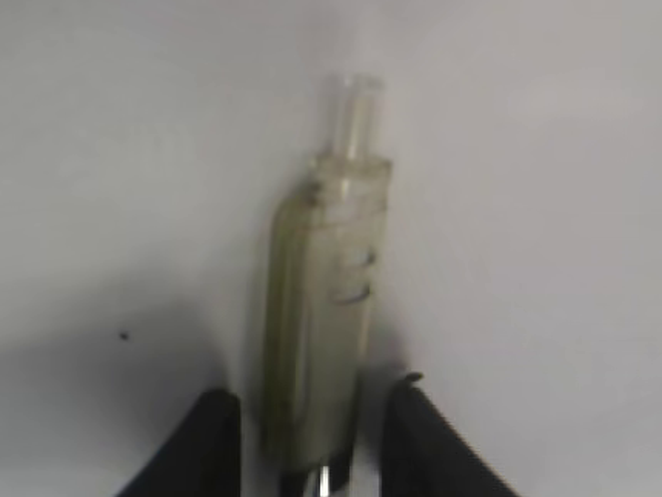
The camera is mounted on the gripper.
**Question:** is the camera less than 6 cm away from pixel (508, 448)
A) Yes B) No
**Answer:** B)

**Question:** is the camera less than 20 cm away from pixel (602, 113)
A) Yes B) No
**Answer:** A)

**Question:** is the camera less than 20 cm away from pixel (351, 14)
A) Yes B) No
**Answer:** A)

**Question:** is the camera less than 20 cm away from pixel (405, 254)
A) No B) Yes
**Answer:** B)

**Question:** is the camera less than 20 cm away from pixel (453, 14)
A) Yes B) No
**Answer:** A)

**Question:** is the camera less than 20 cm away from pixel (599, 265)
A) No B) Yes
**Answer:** B)

